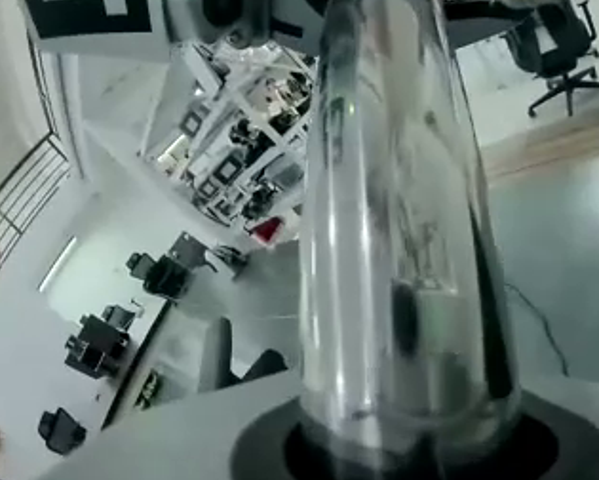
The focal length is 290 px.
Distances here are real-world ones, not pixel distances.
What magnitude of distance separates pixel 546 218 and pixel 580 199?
0.163m

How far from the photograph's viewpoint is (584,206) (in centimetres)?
69.0

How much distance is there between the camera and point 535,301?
0.699 metres

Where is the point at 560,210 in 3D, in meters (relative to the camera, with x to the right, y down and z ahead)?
(0.963, -0.098, 0.773)

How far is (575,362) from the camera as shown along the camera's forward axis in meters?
0.510

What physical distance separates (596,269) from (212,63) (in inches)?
77.72

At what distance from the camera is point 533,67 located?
45.25 inches

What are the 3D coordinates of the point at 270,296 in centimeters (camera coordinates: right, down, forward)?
(-23.6, 44.8, 240.8)

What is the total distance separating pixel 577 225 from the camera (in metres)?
0.688

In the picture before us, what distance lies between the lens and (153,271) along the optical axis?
576.0 centimetres

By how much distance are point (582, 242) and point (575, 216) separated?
130 millimetres

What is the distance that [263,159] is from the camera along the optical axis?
6.349 ft

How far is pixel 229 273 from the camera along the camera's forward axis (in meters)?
3.395

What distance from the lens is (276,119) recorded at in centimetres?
192.3

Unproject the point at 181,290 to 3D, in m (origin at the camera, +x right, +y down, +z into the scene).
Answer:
(-2.377, 1.000, 6.027)

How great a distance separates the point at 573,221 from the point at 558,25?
1208mm
